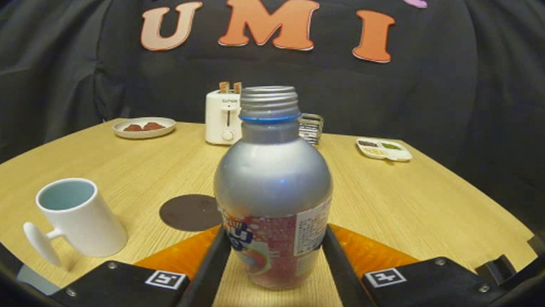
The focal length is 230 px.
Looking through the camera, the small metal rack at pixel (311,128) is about 0.63 metres away.
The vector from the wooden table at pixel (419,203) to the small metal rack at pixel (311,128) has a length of 0.37 metres.
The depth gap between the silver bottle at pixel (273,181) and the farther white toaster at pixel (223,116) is 0.52 metres.
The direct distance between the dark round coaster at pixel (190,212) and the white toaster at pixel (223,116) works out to 0.38 metres.
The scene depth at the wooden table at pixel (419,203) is 0.36 metres.
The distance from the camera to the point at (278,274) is 0.14 metres.
